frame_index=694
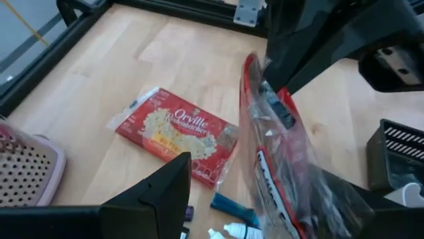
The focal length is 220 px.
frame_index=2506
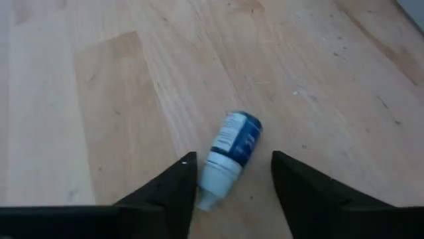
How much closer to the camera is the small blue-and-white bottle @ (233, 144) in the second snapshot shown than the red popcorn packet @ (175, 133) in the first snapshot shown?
223 mm
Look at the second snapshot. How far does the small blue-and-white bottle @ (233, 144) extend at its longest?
45 mm
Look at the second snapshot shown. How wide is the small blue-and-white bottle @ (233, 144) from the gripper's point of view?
16 mm
